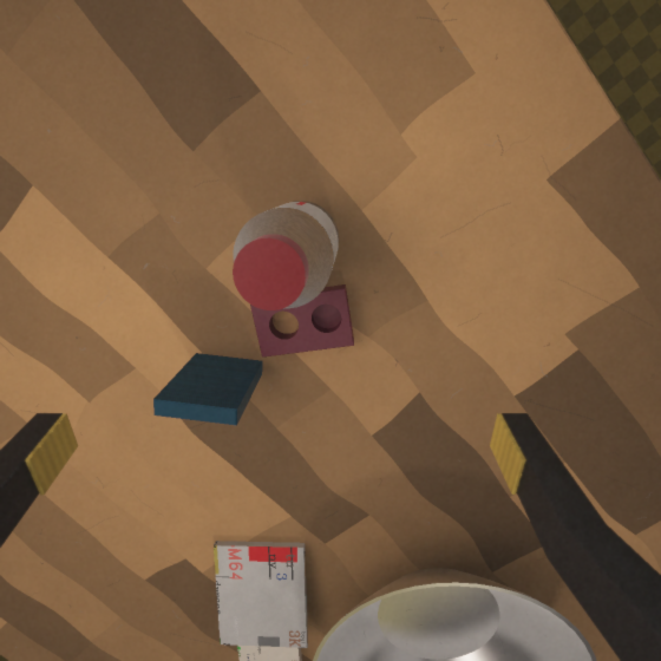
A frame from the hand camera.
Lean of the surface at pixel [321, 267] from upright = 27°
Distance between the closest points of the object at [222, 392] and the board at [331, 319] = 0.7cm
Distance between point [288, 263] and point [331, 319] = 12.0cm
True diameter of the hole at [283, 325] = 2.0cm
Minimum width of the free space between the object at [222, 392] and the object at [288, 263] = 6.5cm
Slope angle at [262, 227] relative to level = 63°
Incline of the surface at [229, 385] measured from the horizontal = 90°
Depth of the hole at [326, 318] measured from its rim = 0.9cm
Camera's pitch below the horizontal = 70°
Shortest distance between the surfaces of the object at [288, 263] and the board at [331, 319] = 0.9cm
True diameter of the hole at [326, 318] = 2.0cm
